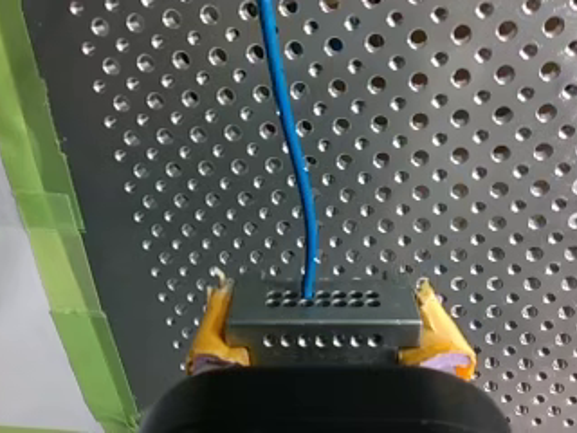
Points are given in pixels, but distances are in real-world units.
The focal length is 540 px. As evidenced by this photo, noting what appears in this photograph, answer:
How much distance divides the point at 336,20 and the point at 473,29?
64mm

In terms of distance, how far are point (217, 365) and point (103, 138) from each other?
0.236 meters

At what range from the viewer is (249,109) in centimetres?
29.4

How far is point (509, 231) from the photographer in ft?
0.961

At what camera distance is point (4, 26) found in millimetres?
299

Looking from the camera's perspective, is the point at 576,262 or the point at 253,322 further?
the point at 576,262

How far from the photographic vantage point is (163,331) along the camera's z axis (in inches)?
14.96

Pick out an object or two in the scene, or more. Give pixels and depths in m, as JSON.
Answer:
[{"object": "grey connector", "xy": [323, 320], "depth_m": 0.113}]

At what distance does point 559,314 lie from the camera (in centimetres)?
31.0

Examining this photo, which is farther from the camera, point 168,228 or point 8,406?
point 8,406

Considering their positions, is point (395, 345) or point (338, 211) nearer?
point (395, 345)

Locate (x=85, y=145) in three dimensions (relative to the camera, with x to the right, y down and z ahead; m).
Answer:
(-0.117, -0.041, 0.323)

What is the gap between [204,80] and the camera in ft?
0.959

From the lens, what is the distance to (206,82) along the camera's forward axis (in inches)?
11.49

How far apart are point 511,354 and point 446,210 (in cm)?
10.9

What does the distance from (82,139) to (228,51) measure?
4.16 inches

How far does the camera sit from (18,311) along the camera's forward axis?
0.401m

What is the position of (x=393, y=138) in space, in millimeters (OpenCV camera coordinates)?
(55, -41, 282)
